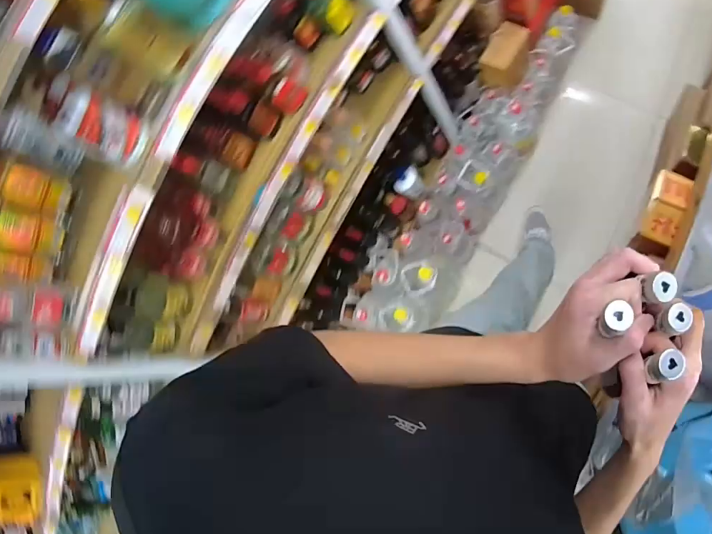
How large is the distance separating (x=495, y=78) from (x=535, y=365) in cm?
132.4

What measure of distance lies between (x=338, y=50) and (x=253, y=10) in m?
0.298

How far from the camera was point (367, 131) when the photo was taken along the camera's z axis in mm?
1146

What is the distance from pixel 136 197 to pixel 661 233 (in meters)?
1.102

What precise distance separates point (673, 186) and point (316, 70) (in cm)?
95.2

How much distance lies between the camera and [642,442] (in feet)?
1.079

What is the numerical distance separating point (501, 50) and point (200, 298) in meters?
1.250

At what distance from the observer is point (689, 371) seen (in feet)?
0.994

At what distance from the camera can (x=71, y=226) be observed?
68.9cm

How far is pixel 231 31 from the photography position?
60.7cm

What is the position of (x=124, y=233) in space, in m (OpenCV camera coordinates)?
(-0.374, -0.047, 0.640)

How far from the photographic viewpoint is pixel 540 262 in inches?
51.44

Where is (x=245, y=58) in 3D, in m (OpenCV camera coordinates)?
(-0.232, -0.407, 0.795)

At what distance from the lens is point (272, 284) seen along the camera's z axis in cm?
113.8

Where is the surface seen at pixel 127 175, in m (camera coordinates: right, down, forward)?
(-0.363, -0.134, 0.620)

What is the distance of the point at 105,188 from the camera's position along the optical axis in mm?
636

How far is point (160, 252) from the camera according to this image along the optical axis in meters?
0.843
